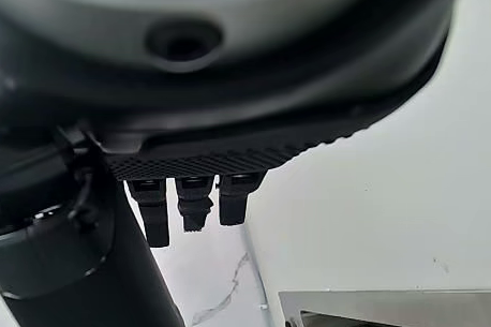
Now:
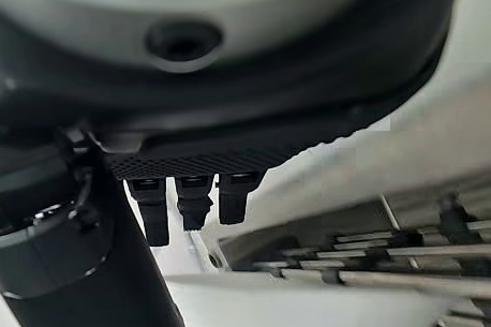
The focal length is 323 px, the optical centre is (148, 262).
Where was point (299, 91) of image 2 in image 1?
on the gripper
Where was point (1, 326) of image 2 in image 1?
out of view
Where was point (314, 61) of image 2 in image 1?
on the gripper
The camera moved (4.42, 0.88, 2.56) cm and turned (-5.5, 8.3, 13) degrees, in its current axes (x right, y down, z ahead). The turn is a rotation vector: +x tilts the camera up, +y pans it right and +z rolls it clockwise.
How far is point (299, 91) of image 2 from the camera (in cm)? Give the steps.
In image 1: it moves with the camera, so can't triangulate
Depth by eye ≈ 5.2 cm
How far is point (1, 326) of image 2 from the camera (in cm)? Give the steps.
In image 1: out of view, so can't triangulate
Depth by eye ≈ 54.1 cm
